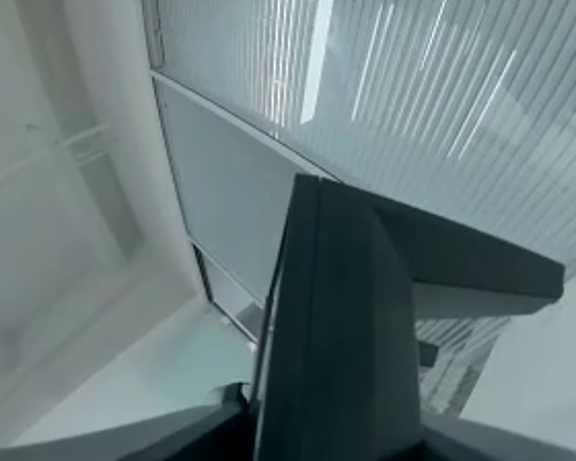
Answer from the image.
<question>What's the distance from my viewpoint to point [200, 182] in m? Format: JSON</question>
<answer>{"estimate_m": 1.44}</answer>
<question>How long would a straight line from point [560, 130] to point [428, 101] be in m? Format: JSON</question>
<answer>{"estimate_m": 0.24}</answer>
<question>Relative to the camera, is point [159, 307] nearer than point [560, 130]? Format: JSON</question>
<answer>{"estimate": false}</answer>
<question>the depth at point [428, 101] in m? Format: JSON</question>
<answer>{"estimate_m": 0.55}</answer>
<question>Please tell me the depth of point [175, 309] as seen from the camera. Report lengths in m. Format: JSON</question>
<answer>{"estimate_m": 2.63}</answer>
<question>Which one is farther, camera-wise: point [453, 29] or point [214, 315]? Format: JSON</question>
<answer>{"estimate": "point [214, 315]"}</answer>
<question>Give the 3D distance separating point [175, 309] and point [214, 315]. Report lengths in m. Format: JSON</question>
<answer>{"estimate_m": 0.39}</answer>
